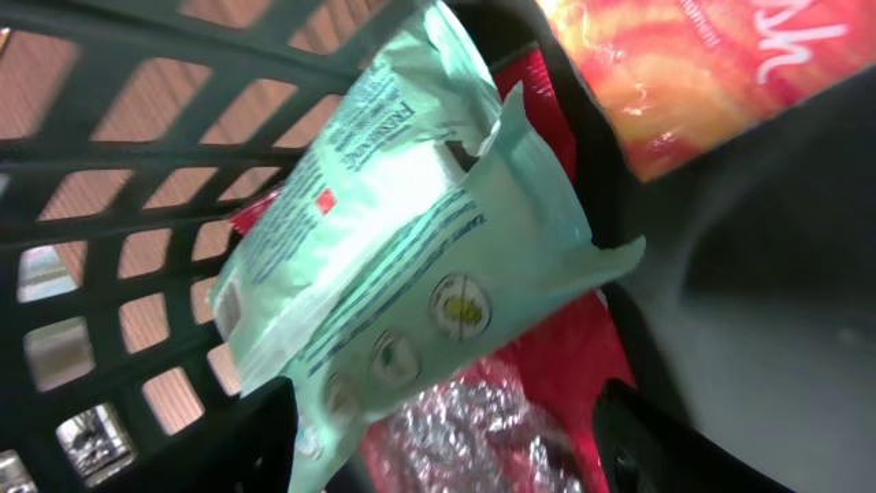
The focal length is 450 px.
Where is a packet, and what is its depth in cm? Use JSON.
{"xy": [375, 171], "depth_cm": 9.8}
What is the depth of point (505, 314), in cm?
8.2
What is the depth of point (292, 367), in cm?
11.2
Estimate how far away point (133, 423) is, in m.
0.141
